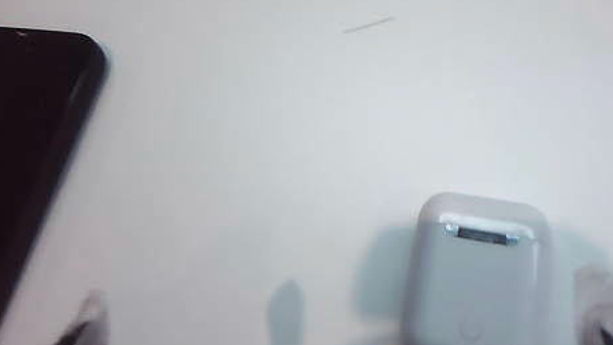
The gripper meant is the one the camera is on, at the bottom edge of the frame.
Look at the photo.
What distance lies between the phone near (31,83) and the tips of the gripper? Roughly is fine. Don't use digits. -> twenty-one centimetres
